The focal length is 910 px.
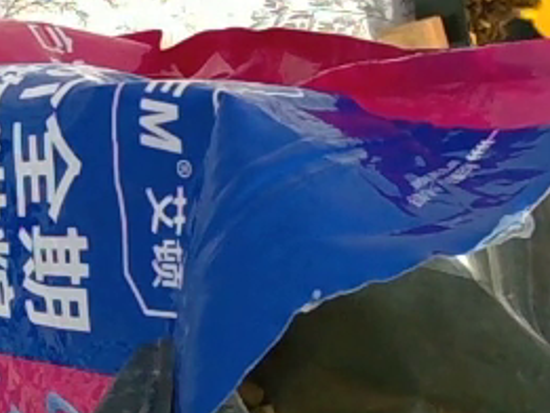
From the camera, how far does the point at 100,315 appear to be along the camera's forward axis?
161 mm

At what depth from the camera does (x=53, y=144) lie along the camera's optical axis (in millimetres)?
166

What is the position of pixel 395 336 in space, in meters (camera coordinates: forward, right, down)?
(0.191, 0.024, 0.027)

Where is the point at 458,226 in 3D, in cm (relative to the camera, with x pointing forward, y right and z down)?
(13.5, 2.6, 0.3)

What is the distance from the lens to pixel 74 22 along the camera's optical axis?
458 mm

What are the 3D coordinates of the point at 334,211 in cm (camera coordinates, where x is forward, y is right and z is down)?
(13.4, 0.8, 0.1)

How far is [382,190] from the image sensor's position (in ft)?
0.46

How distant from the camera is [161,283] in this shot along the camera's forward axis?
15.3 cm

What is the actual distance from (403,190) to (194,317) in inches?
1.53

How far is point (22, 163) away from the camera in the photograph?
17.2cm

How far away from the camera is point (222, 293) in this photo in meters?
0.12

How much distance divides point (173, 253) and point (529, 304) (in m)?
0.08

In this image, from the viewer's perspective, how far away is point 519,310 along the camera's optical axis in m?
0.19

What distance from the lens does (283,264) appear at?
127mm

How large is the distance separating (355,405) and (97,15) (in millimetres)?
325
